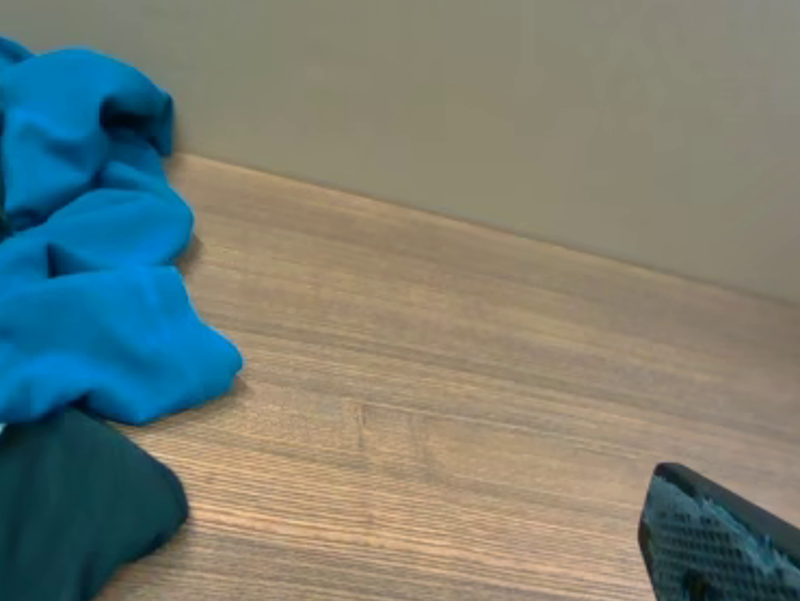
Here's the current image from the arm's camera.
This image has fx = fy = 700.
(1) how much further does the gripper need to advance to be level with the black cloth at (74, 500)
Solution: 12.7 centimetres along the approach axis.
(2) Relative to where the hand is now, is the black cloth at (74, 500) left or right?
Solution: Hmm, left.
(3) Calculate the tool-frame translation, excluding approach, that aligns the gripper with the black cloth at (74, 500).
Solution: It's 8.9 centimetres to the left and 13.1 centimetres down.
